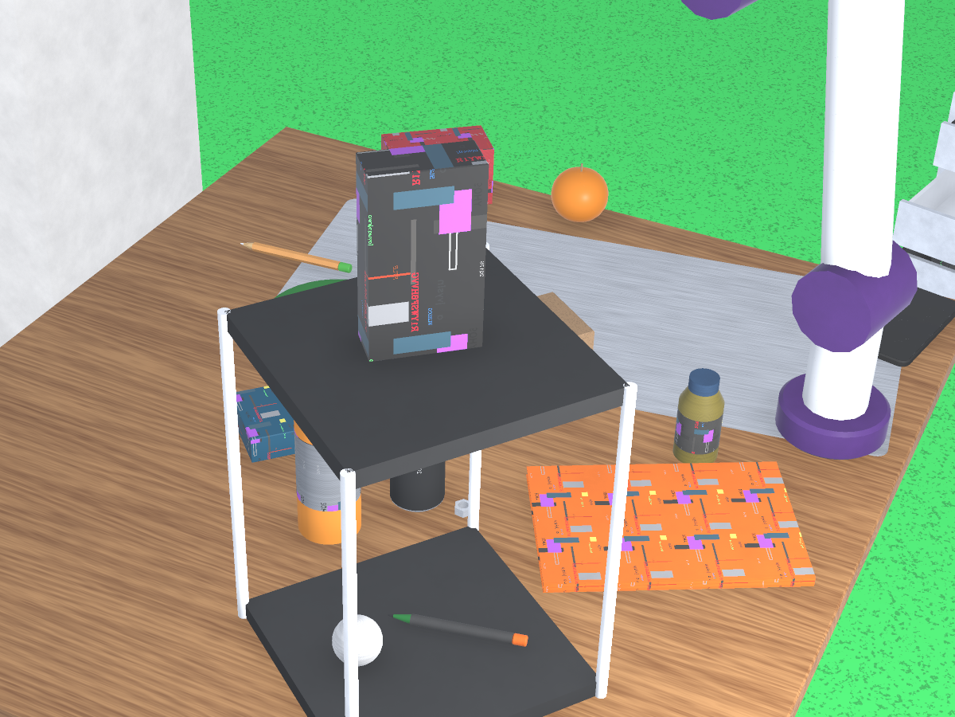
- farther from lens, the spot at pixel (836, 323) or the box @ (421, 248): the spot at pixel (836, 323)
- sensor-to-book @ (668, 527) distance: 1.62 m
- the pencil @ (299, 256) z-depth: 2.00 m
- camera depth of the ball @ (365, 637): 1.43 m
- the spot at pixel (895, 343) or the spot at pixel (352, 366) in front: the spot at pixel (352, 366)
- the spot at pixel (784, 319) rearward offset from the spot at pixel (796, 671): 0.46 m
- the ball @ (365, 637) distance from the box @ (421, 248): 0.36 m
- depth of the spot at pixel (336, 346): 1.30 m
